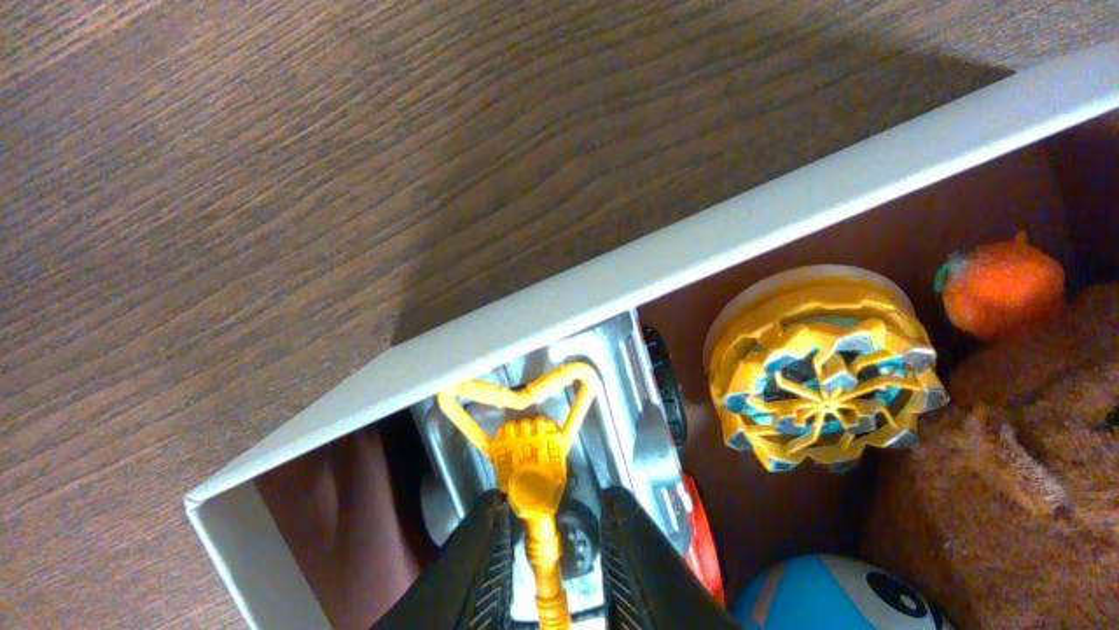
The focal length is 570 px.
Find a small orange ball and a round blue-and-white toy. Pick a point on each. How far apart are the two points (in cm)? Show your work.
Small orange ball: pixel (1004, 286), depth ≈ 12.3 cm
Round blue-and-white toy: pixel (822, 592), depth ≈ 12.9 cm
Offset in the image plane ≈ 7.9 cm
Depth offset = 12.9 - 12.3 = 0.6 cm
Total distance = √(offset in the image plane² + depth offset²) = √(7.9² + 0.6²) = 7.9 cm
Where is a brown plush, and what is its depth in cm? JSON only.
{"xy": [992, 518], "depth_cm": 11.3}
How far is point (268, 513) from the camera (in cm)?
9.5
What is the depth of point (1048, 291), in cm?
12.1
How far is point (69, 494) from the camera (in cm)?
18.0
